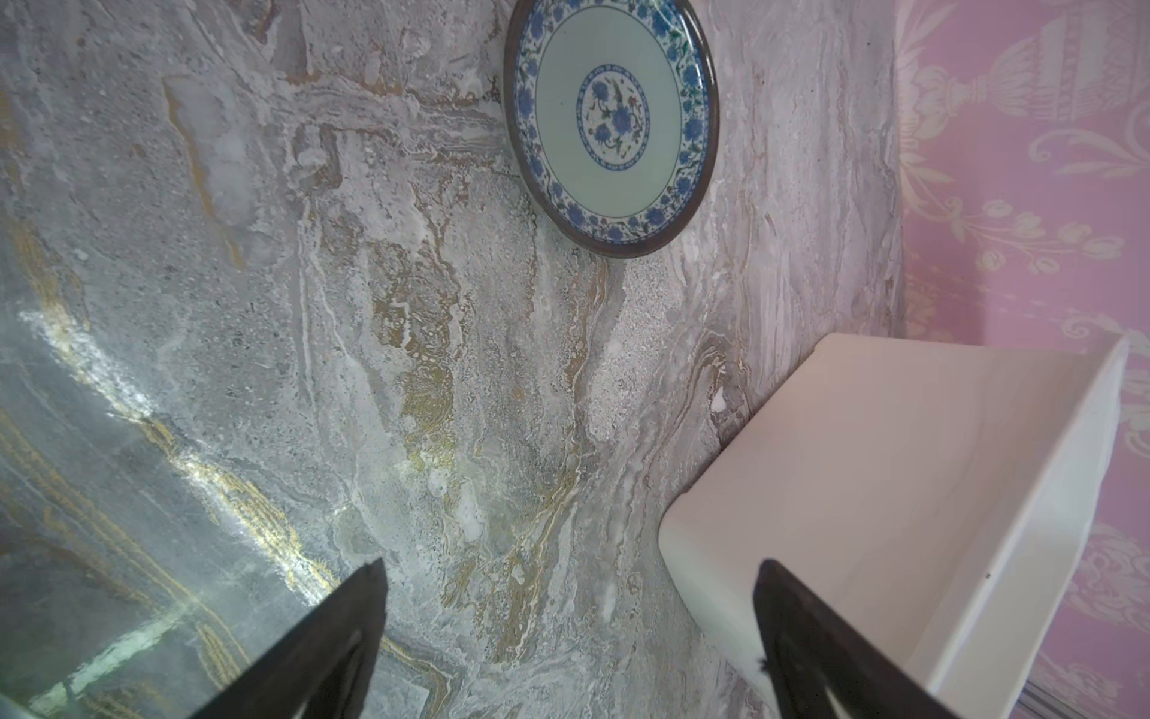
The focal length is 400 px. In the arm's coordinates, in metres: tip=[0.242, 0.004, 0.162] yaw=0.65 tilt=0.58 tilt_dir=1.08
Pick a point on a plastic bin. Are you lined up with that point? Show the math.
Plastic bin: at (872, 465)
Where the gripper would land: (423, 393)
Error right in the image ≈ 0.265 m
Error up in the image ≈ -0.062 m
Image right, in the arm's axes = (cos(yaw), sin(yaw)) = (cos(0.65), sin(0.65)) = (0.796, 0.605)
Image up, in the arm's axes = (-sin(yaw), cos(yaw)) = (-0.605, 0.796)
Move = error right × image right + error up × image up = 0.265 × (0.796, 0.605) + (-0.062) × (-0.605, 0.796) = (0.248, 0.111) m
Target = tip + move = (0.242, 0.004) + (0.248, 0.111) = (0.490, 0.115) m
Distance to move = √(0.248² + 0.111²) = 0.272 m
Lined up (within 0.02 m)? 0.272 ≥ 0.02, so no
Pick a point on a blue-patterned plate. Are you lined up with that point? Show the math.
Blue-patterned plate: at (612, 124)
Where the gripper would land: (423, 393)
Error right in the image ≈ 0.121 m
Error up in the image ≈ 0.141 m
Image right, in the arm's axes = (cos(yaw), sin(yaw)) = (cos(0.65), sin(0.65)) = (0.796, 0.605)
Image up, in the arm's axes = (-sin(yaw), cos(yaw)) = (-0.605, 0.796)
Move = error right × image right + error up × image up = 0.121 × (0.796, 0.605) + 0.141 × (-0.605, 0.796) = (0.011, 0.185) m
Target = tip + move = (0.242, 0.004) + (0.011, 0.185) = (0.253, 0.189) m
Distance to move = √(0.011² + 0.185²) = 0.185 m
Lined up (within 0.02 m)? 0.185 ≥ 0.02, so no
